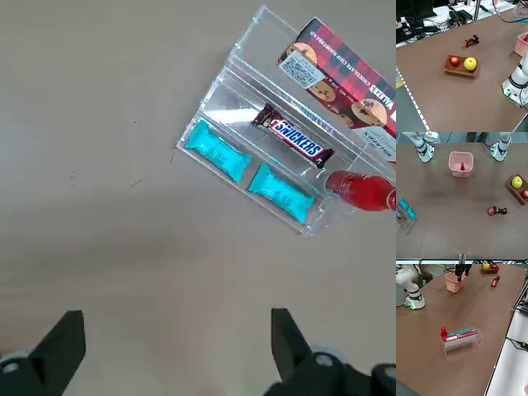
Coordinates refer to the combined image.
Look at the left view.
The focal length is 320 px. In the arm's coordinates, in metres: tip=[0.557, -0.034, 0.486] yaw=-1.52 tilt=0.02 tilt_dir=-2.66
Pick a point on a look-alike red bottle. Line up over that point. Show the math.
Look-alike red bottle: pixel (372, 195)
Where the gripper would land: (193, 193)
Offset right in the image ≈ 0.237 m
Offset up in the image ≈ 0.020 m
Image right, in the arm's axes = (cos(yaw), sin(yaw)) = (cos(-1.52), sin(-1.52)) = (0.051, -0.999)
Image up, in the arm's axes = (-sin(yaw), cos(yaw)) = (0.999, 0.051)
Move = offset right × image right + offset up × image up = 0.237 × (0.051, -0.999) + 0.020 × (0.999, 0.051) = (0.032, -0.236) m
Target = tip + move = (0.557, -0.034) + (0.032, -0.236) = (0.589, -0.270) m
Distance to move = √(0.032² + (-0.236)²) = 0.238 m
Lined up before the move (within 0.02 m)? 0.238 ≥ 0.02, so no
